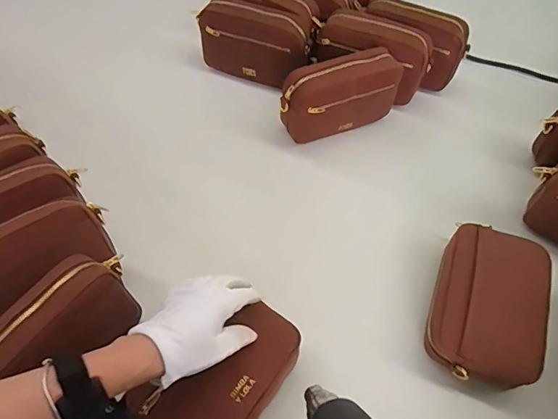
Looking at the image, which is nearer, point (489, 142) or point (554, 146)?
point (554, 146)

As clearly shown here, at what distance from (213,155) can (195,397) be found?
0.42 m

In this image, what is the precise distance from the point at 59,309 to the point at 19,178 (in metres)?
0.19

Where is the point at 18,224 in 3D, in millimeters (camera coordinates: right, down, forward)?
(-295, 17, 498)

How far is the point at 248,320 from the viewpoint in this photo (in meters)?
0.48

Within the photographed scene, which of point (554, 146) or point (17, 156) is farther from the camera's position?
point (554, 146)

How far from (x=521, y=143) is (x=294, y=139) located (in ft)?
1.33

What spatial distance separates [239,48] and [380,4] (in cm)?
26.4

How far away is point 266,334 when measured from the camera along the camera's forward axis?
1.583ft

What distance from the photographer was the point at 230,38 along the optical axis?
76.3cm

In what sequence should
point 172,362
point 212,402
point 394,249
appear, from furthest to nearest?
1. point 394,249
2. point 212,402
3. point 172,362

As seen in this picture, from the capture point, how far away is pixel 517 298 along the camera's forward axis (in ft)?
1.71

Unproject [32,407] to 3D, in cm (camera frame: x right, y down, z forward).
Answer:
(-18.6, 15.0, 33.3)

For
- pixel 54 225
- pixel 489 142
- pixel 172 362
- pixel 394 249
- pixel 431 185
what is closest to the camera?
pixel 172 362

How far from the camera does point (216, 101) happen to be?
2.663 ft

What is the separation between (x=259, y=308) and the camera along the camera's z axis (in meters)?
0.49

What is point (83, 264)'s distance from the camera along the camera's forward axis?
0.47 m

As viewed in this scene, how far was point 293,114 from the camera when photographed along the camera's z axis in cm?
68.9

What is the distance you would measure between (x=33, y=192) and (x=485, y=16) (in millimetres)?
1139

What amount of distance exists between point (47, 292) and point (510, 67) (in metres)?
0.89

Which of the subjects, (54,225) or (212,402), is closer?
(212,402)

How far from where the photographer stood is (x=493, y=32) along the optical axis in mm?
1145

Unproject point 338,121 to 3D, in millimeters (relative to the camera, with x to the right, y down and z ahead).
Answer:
(97, -143, 714)
